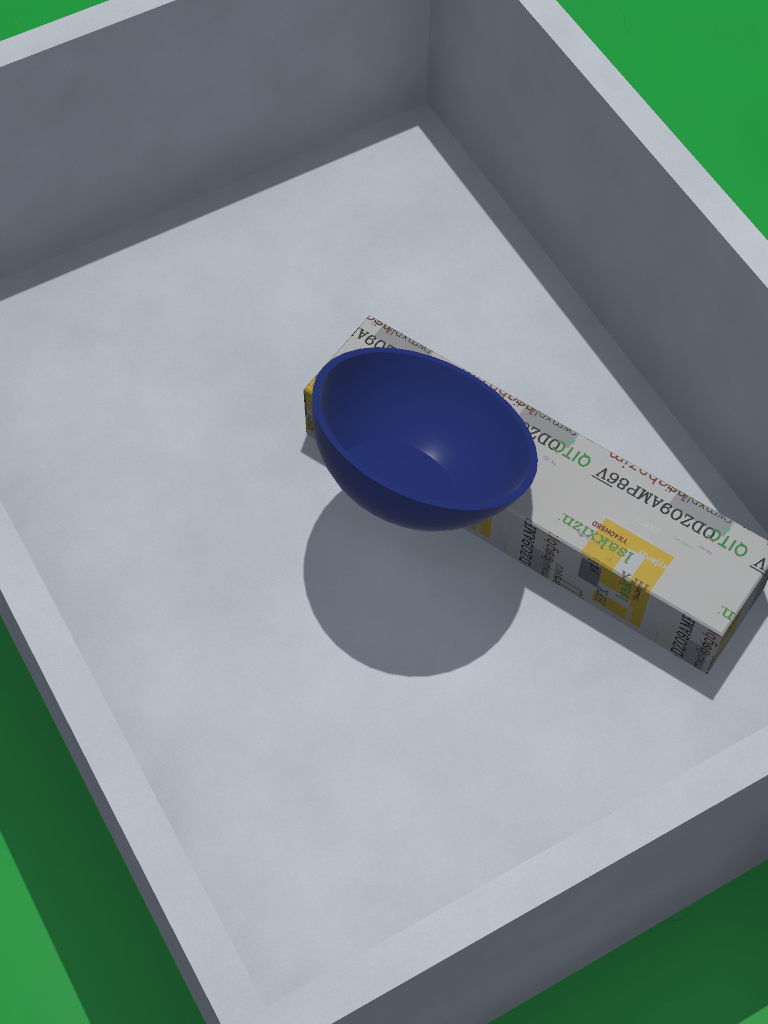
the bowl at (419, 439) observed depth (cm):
65.4
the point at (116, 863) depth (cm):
60.8
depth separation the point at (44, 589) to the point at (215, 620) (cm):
12.5
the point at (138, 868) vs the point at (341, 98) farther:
point at (341, 98)
